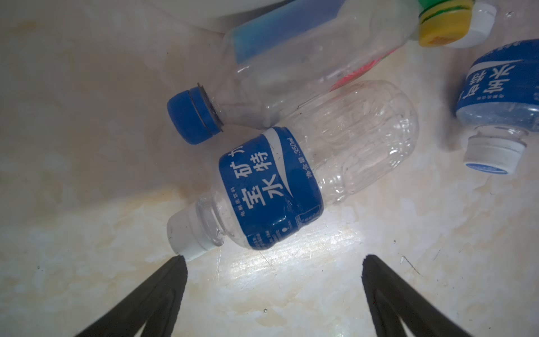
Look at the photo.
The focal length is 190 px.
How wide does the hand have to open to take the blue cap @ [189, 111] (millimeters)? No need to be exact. 24
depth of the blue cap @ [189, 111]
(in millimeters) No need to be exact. 109
